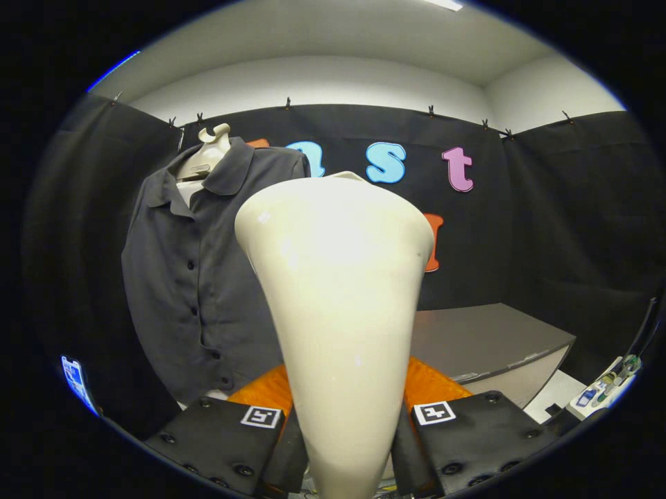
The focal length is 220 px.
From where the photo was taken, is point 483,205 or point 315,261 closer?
point 315,261

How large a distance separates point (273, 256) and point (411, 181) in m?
1.13

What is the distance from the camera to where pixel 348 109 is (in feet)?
3.41

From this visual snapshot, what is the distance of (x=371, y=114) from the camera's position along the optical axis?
103.7cm

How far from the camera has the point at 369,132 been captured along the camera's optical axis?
1044 millimetres

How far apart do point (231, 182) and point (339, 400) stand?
40.4 centimetres

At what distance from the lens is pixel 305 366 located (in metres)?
0.08

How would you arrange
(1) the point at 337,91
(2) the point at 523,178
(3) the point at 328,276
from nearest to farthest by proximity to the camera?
(3) the point at 328,276, (2) the point at 523,178, (1) the point at 337,91

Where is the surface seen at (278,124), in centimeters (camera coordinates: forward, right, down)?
(104.8, -32.4, -81.2)

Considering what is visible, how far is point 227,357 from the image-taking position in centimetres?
35.6

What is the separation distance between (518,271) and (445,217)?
1.989 ft

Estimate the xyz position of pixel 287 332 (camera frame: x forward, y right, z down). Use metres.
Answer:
(0.085, -0.019, 0.039)

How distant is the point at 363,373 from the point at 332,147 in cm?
118.7

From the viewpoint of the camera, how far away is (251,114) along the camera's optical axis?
104.2 centimetres

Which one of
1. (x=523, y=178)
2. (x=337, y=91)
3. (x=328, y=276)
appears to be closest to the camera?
(x=328, y=276)

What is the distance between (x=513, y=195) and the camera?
997 mm

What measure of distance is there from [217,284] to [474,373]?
1.581 feet

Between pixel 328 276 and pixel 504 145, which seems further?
pixel 504 145

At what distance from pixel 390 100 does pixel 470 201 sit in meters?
0.86

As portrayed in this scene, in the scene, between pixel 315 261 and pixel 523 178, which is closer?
pixel 315 261

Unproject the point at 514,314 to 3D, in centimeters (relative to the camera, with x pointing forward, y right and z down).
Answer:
(45.4, 51.6, 21.4)

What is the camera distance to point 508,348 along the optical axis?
294mm

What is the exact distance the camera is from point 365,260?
86 millimetres
